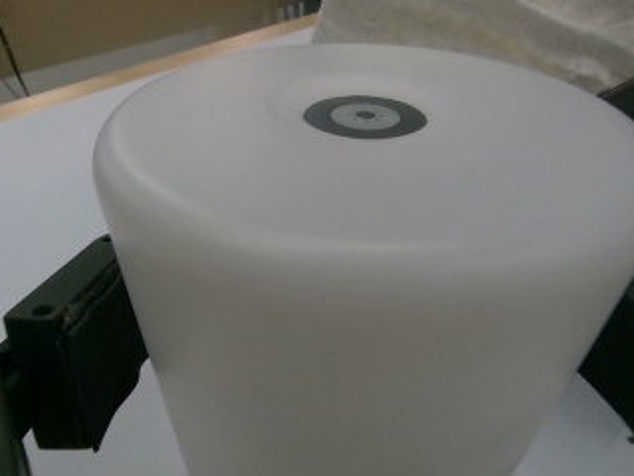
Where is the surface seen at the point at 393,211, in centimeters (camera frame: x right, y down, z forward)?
(0.8, -0.3, 4.7)

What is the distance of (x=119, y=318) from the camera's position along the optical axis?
0.243 ft

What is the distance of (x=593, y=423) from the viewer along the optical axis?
157 millimetres

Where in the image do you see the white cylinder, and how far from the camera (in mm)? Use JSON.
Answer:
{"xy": [377, 258], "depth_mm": 42}

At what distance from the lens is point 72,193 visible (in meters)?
0.26

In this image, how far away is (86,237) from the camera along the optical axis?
0.23m

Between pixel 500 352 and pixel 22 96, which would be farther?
pixel 22 96

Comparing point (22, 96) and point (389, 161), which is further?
point (22, 96)

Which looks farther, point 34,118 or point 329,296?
point 34,118

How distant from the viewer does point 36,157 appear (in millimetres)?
291

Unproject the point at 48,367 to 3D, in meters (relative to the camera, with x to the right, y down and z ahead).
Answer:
(-0.041, 0.020, 0.063)

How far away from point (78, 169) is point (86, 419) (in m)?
0.26

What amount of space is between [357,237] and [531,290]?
18 mm

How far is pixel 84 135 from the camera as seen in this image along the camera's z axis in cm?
31.4

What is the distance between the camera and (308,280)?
1.64 inches

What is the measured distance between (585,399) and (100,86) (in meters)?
0.45

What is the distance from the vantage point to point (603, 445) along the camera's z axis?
0.497 ft

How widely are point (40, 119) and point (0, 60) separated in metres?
1.26
